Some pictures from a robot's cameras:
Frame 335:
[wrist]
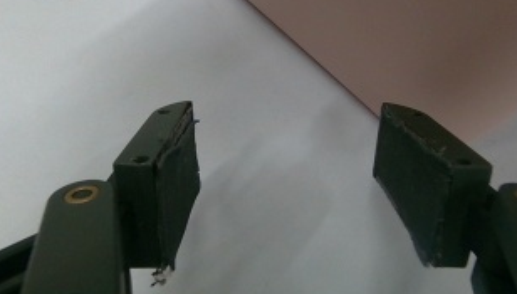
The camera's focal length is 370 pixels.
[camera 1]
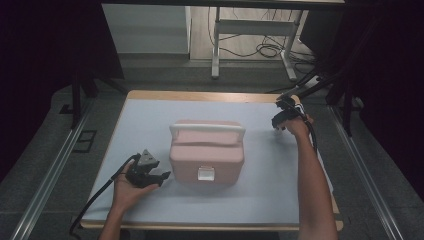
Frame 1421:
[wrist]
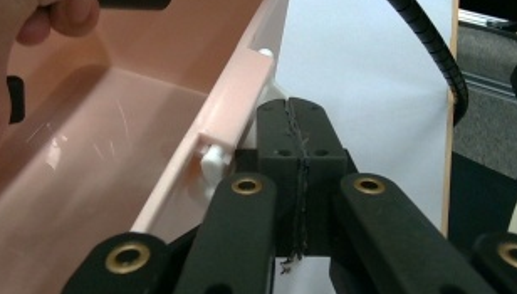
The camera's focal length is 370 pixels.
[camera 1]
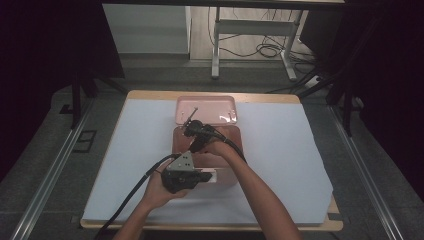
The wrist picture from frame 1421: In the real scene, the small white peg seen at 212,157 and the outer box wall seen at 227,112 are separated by 1.1 cm, point to point.
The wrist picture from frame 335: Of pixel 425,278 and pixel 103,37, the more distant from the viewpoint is pixel 103,37.
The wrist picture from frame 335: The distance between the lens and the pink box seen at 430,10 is 8.9 cm.
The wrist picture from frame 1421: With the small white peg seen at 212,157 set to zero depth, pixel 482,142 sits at 94.2 cm.
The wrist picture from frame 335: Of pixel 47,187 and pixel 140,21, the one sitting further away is pixel 140,21.
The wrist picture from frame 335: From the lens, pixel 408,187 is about 8.9 cm away.
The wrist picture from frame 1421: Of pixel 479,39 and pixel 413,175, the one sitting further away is pixel 479,39.
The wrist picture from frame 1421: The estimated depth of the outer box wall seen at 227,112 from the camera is 8.3 cm.
